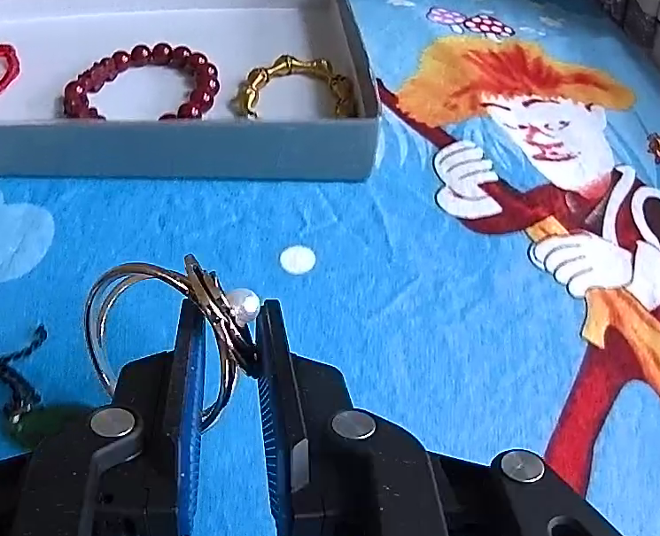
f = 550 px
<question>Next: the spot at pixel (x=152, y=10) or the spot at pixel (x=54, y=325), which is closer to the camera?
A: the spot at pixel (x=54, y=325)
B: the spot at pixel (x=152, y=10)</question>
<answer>A</answer>
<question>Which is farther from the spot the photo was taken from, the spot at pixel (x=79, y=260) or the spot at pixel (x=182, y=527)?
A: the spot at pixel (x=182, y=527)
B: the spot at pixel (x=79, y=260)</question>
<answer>B</answer>
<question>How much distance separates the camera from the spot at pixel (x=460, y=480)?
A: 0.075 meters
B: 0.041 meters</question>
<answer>A</answer>
